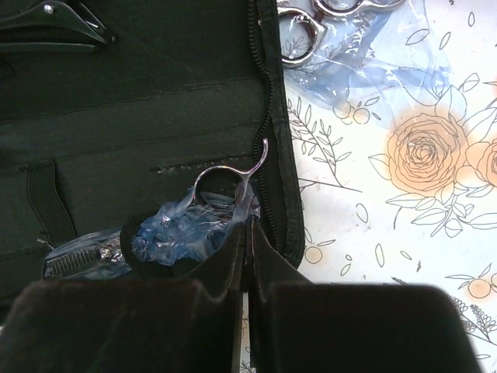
If the image were flipped left-to-right, on which side of the sleeved scissors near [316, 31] would the slim black clip be, left or right? Right.
Which gripper side, left or right, should face away from the black pouch for a sideways push, as the camera sees it? Right.
A person faces the camera. To push the sleeved scissors toward the black pouch, which way should they slide it, their left or right? Right.
Would at least one of these be false in the camera view: 'the slim black clip is right of the gripper', 'the gripper is left of the slim black clip'? Yes.
Suppose the image is a map with north at the top. Is the sleeved scissors north of the black pouch? Yes.
If y grows downward from the top of the photo, does the black pouch have a smaller y than the slim black clip? No.
